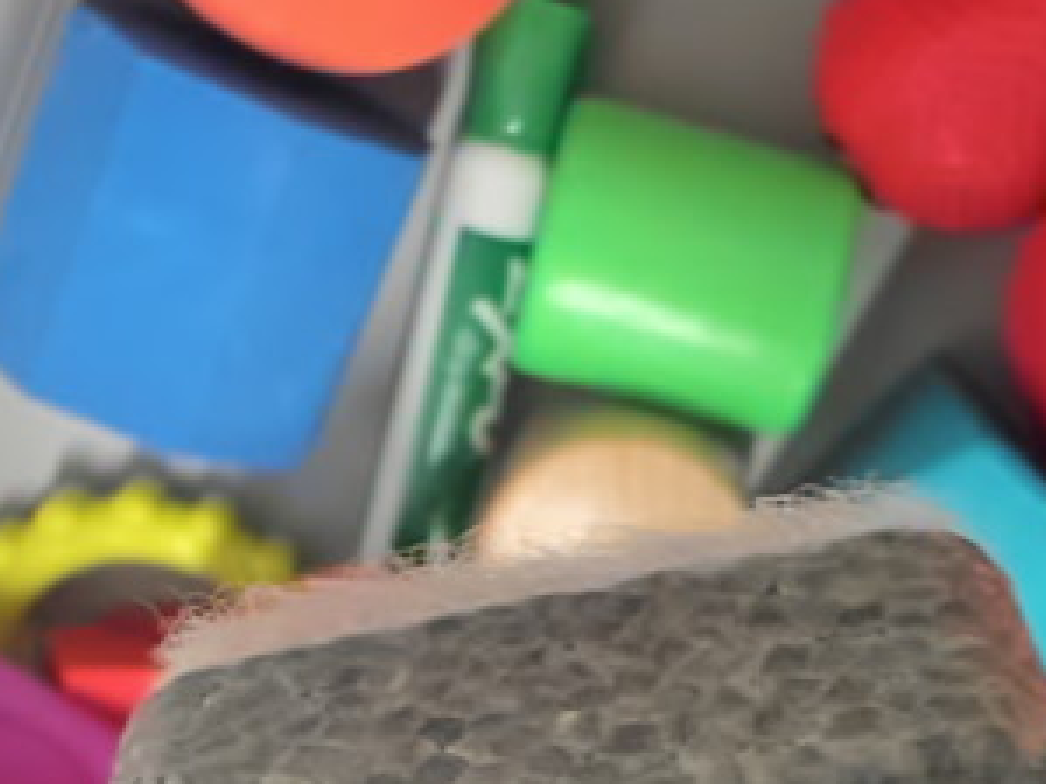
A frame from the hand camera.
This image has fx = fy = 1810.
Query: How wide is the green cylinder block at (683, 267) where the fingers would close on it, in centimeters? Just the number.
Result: 4
